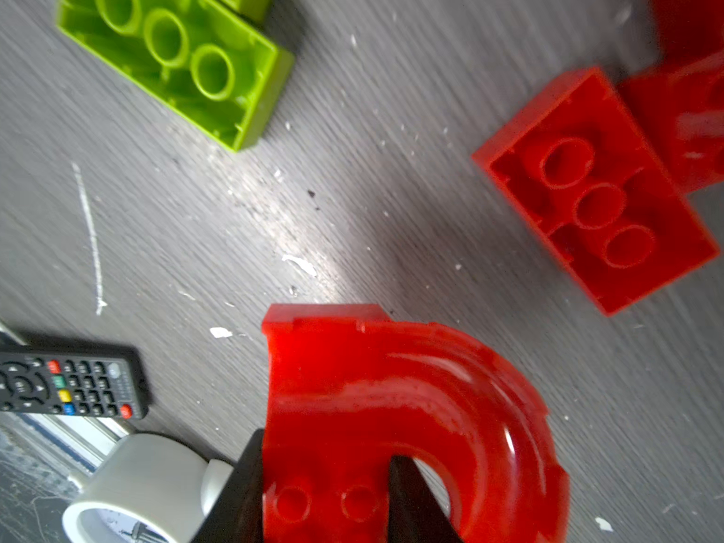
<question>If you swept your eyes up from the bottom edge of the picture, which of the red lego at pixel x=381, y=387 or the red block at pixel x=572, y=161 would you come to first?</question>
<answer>The red lego.</answer>
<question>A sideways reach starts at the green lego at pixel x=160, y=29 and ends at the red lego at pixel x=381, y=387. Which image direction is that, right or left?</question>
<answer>Right.</answer>
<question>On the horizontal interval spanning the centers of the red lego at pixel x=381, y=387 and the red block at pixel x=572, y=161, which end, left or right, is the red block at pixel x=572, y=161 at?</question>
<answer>Right.</answer>
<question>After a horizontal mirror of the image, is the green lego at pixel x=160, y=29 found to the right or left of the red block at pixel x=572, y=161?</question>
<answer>Right.</answer>
